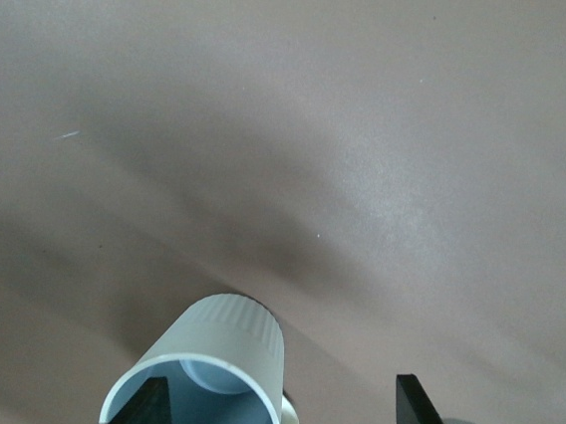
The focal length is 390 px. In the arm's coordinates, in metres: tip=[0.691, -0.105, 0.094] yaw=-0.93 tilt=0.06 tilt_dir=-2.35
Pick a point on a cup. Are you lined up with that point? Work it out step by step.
Cup: pixel (227, 349)
Where the gripper would land: (290, 304)
Gap right in the image ≈ -0.027 m
Gap up in the image ≈ 0.005 m, after correcting for the viewing angle (in raw pixels, the point is below the landing spot)
Image right, in the arm's axes = (cos(yaw), sin(yaw)) = (cos(-0.93), sin(-0.93)) = (0.598, -0.802)
Image up, in the arm's axes = (-sin(yaw), cos(yaw)) = (0.802, 0.598)
Move = gap right × image right + gap up × image up = -0.027 × (0.598, -0.802) + 0.005 × (0.802, 0.598) = (-0.012, 0.025) m
Goal = tip + move = (0.691, -0.105) + (-0.012, 0.025) = (0.679, -0.080) m
Length of the move = √((-0.012)² + 0.025²) = 0.028 m
Lined up (within 0.02 m)? 0.028 ≥ 0.02, so no
